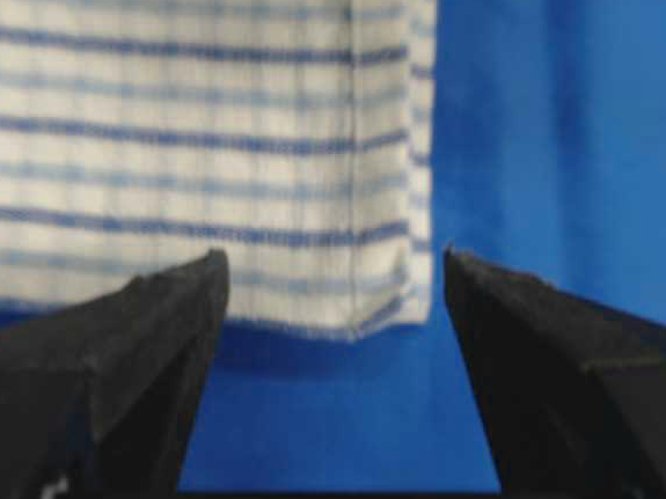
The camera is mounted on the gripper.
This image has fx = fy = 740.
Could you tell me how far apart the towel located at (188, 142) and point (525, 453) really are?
~0.138 m
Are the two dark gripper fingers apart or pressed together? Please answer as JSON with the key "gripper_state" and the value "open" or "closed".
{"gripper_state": "open"}
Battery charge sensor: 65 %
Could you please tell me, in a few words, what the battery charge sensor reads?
65 %
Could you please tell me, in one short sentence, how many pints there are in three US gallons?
There are 24 US pints in three US gallons.
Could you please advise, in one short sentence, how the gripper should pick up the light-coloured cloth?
Pinch the cloth gently near its lower right corner and lift it slowly.
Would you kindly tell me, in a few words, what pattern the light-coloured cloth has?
Horizontal blue stripes
